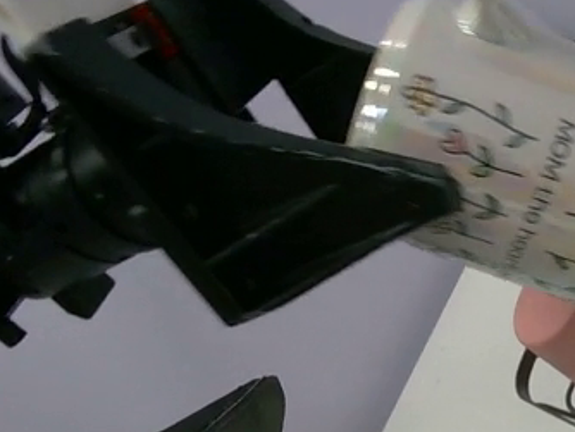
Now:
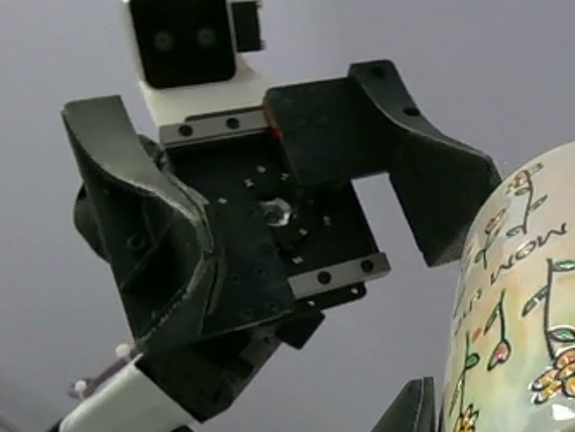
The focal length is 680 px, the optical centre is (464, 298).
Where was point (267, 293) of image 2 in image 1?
moved
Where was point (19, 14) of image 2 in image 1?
out of view
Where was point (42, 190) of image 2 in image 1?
out of view
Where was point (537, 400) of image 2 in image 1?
moved
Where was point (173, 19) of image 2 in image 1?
moved
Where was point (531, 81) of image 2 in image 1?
hidden
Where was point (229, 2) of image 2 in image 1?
moved
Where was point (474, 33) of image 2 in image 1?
hidden
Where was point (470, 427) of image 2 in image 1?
moved
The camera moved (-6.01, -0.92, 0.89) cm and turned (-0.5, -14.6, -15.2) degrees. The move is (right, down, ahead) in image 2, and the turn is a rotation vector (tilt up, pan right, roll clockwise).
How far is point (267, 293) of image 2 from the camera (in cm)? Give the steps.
Match in image 1: it moved, so can't triangulate
Depth ≈ 26.5 cm
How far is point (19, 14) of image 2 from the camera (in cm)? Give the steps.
Match in image 1: out of view, so can't triangulate
Depth ≈ 72.1 cm
